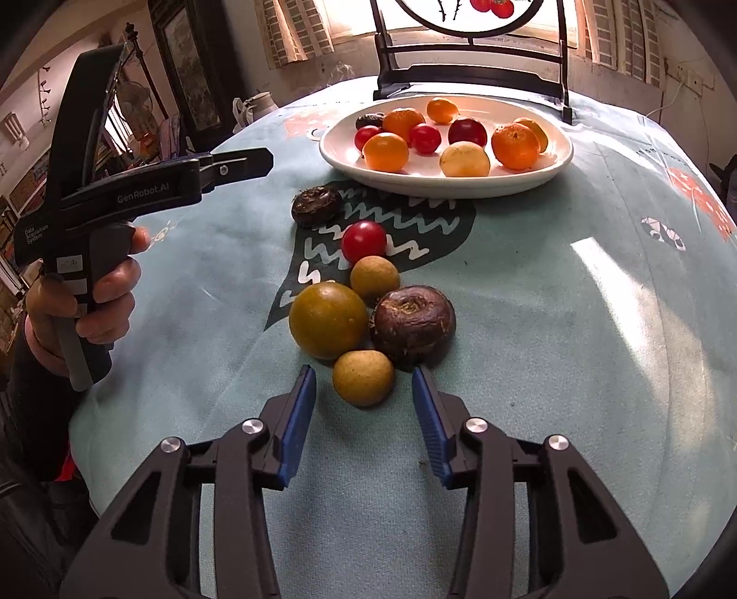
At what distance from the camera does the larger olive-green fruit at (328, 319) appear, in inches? 4.9 inches from the camera.
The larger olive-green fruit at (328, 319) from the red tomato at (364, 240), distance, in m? My estimate is 0.064 metres.
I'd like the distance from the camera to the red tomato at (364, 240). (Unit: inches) 6.6 inches.
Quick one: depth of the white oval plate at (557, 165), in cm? Looks like 15.7 centimetres.
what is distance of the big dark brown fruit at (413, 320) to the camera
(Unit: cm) That's 12.4 centimetres.
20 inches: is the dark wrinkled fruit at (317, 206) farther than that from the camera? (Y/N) N
